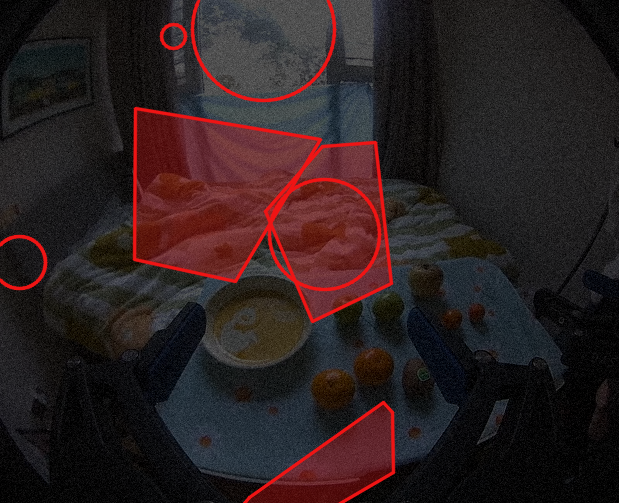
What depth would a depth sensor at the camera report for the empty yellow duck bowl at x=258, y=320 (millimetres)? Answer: 397 mm
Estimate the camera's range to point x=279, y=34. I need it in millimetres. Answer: 1138 mm
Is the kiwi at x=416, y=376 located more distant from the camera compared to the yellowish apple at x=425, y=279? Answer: no
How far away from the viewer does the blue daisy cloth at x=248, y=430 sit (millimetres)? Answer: 237 mm
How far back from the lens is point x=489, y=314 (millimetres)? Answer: 360 mm
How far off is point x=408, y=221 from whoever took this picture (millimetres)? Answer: 992 mm
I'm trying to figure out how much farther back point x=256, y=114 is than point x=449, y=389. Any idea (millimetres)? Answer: 1343 mm
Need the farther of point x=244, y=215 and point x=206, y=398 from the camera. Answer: point x=244, y=215
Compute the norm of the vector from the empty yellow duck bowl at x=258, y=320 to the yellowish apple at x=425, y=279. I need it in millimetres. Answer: 310 mm
